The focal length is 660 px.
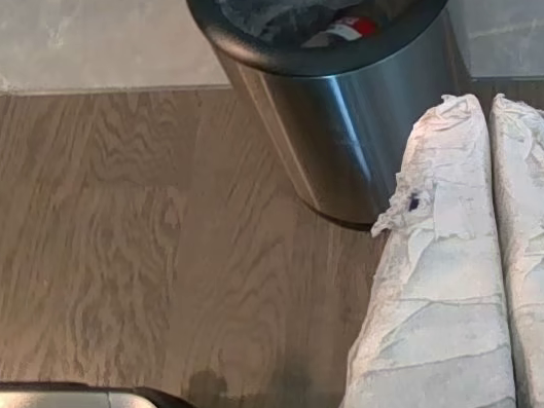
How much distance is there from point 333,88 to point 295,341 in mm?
345

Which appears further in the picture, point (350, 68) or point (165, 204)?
point (165, 204)

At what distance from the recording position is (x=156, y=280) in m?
0.80

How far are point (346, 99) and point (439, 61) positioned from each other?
82mm

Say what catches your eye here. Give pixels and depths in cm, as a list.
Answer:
- bin (342, 85): 47.6 cm

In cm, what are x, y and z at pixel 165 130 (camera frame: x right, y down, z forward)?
(-12.6, -9.3, 86.9)

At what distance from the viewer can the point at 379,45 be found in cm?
45.8

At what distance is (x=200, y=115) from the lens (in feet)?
2.83

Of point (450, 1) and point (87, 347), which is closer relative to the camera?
point (450, 1)

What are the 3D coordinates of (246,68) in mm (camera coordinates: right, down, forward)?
(-17, -99, 495)

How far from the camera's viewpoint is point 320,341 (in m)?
0.73

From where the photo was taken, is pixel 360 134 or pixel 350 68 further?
pixel 360 134

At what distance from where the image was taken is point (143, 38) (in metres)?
0.93

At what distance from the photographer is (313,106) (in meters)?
0.51

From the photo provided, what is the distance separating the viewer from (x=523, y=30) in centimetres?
79.2

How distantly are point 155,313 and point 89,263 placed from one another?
4.09 inches

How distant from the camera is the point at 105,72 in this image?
0.92m

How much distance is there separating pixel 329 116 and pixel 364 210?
7.76 inches
